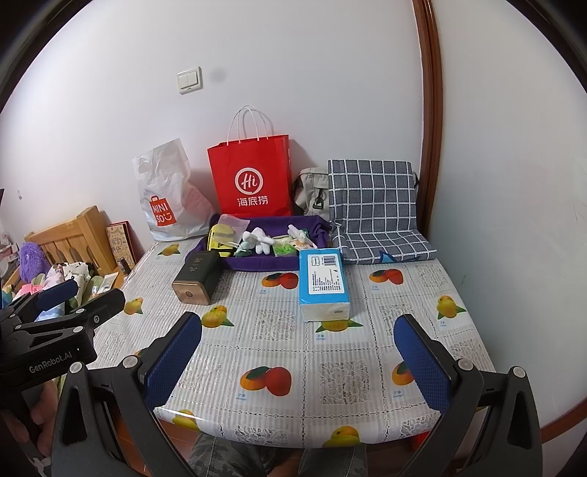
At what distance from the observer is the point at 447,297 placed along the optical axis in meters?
0.418

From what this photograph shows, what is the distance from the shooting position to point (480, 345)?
30.5 cm

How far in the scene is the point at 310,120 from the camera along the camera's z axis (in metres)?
0.640

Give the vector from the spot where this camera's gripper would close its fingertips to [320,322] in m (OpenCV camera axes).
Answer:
(0.040, 0.101, 0.280)

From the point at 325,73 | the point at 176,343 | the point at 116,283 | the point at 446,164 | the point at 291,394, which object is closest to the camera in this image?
the point at 176,343

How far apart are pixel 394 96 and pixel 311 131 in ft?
1.029

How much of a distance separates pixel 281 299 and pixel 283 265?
3.71 inches

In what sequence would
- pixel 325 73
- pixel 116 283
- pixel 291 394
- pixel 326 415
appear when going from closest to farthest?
pixel 326 415 → pixel 291 394 → pixel 325 73 → pixel 116 283

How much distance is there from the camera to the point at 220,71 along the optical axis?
0.529 metres

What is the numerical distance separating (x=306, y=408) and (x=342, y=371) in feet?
0.279

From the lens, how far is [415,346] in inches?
3.33

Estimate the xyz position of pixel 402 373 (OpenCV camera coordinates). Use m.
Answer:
(0.171, 0.203, 0.302)

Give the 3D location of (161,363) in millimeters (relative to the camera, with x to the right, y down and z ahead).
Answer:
(-52, 44, 67)

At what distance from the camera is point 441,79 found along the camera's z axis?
1.531 feet

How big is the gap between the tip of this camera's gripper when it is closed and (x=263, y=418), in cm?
25.7

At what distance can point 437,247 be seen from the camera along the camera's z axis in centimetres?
71.6

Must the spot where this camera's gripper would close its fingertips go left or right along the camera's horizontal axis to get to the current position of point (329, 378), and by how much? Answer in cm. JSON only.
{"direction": "right", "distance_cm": 4.9}

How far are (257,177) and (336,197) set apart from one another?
236mm

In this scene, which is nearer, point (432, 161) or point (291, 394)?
point (291, 394)

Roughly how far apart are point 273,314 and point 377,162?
49.2cm

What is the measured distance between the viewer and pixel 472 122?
1.340ft

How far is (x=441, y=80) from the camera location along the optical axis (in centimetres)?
46.9

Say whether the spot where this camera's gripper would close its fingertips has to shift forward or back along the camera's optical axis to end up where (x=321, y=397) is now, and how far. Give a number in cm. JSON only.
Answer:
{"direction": "forward", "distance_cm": 16.0}

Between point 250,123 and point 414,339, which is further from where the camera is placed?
point 250,123

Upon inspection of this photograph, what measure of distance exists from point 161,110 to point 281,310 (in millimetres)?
779

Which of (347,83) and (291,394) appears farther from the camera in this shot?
(347,83)

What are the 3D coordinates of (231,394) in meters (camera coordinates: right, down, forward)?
(-0.106, 0.231, 0.296)
